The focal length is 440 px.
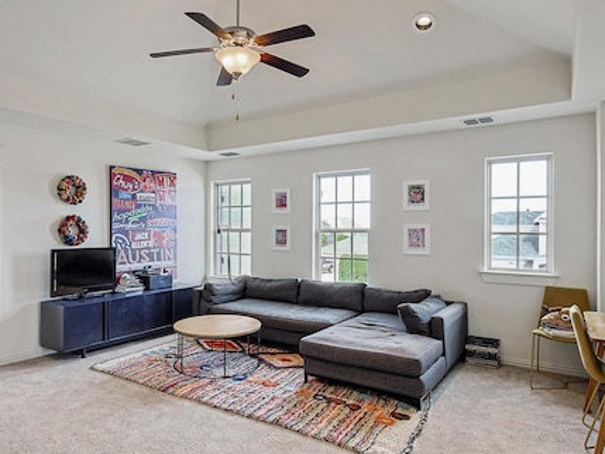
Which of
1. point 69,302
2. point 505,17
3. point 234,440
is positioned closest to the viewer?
point 234,440

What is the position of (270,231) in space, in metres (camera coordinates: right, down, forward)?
(-0.48, 0.08, 6.31)

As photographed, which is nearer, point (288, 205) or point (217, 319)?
point (217, 319)

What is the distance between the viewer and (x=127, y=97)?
15.9 feet

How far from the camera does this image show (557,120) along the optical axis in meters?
4.59

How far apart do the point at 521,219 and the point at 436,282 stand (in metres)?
1.08

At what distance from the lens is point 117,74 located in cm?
447

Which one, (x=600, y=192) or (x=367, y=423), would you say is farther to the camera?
(x=600, y=192)

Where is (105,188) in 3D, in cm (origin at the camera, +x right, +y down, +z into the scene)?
(-247, -48, 537)

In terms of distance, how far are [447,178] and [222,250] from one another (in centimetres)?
352

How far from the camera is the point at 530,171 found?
4.79 m

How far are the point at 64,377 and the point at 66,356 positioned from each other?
747 mm

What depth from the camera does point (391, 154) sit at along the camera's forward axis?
5.43 metres

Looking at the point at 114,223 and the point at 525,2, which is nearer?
the point at 525,2

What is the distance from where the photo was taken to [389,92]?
4.84 metres

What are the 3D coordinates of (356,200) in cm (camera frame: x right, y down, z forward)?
(67, -33, 575)

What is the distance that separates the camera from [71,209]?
4983mm

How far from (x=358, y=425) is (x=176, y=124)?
13.8 feet

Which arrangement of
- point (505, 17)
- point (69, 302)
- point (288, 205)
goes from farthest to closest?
point (288, 205)
point (69, 302)
point (505, 17)

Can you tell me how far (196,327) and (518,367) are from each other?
10.7 feet

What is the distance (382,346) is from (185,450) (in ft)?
5.79

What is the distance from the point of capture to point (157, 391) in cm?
371

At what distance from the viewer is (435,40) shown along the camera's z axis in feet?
13.7
